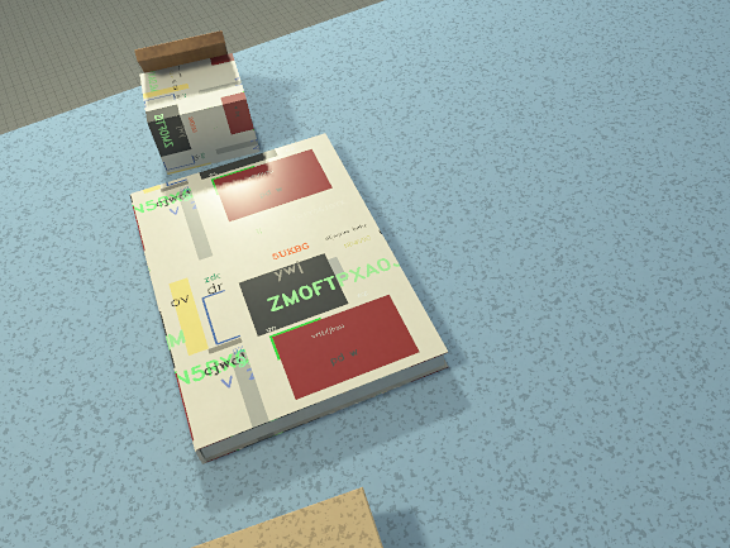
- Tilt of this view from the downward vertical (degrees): 40
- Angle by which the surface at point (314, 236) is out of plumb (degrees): 90
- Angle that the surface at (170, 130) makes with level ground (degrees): 90
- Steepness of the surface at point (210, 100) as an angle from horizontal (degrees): 1
